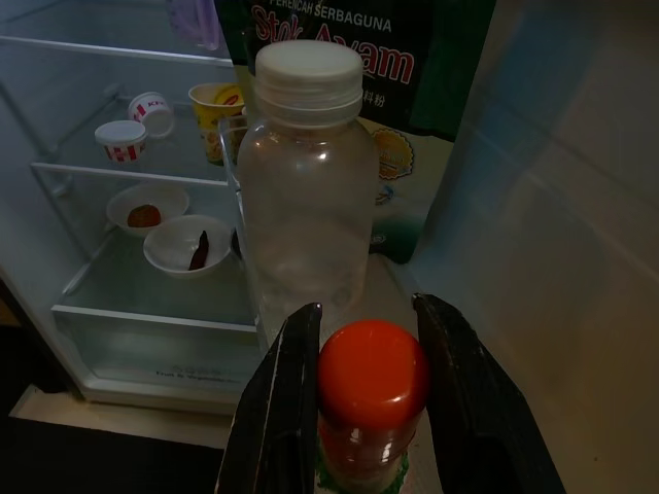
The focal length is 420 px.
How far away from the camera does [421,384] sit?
8.3 cm

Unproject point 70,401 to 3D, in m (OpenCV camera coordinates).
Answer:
(-0.478, 0.301, 0.777)

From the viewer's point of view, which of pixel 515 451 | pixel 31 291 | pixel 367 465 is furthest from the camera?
pixel 31 291

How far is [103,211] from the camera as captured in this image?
26.68 inches

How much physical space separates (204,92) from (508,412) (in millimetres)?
592

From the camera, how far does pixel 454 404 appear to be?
0.074 m

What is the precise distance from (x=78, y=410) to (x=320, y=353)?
873 millimetres

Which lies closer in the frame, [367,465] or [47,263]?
[367,465]

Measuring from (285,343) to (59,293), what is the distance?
68.7 cm

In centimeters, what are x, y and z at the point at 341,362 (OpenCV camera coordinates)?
(0.3, 2.5, 8.5)

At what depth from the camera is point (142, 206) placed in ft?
2.257

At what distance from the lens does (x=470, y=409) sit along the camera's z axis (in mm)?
70

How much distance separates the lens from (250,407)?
73mm

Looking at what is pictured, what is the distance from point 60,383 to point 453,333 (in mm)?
882

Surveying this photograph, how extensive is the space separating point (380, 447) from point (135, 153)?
0.580 meters

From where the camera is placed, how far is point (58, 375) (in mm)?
691

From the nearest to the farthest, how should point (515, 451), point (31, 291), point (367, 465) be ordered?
point (515, 451) → point (367, 465) → point (31, 291)

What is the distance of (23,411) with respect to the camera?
774 mm

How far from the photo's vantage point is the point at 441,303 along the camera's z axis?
0.094 metres

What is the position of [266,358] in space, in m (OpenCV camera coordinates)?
(-0.012, 0.023, 0.082)

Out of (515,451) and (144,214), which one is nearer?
(515,451)

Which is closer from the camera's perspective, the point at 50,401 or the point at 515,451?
the point at 515,451

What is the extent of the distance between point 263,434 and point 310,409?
11 millimetres
